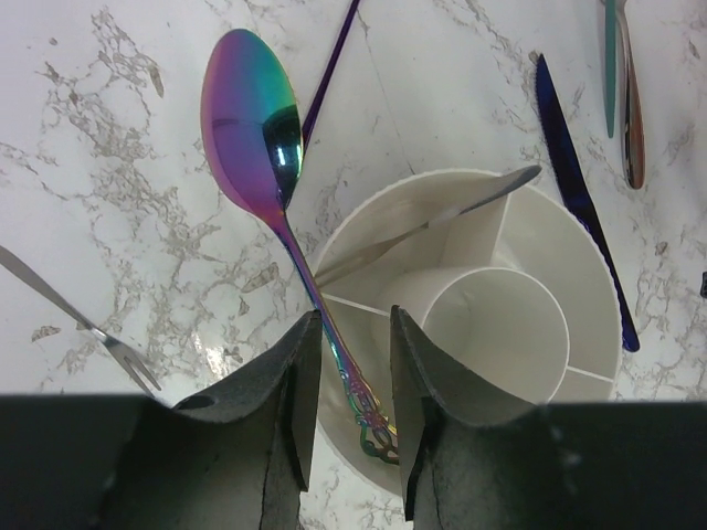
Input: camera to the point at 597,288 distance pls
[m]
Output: Approximately 0.204 m.
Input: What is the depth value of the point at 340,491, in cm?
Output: Approximately 27.2 cm.
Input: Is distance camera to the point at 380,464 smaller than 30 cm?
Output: Yep.
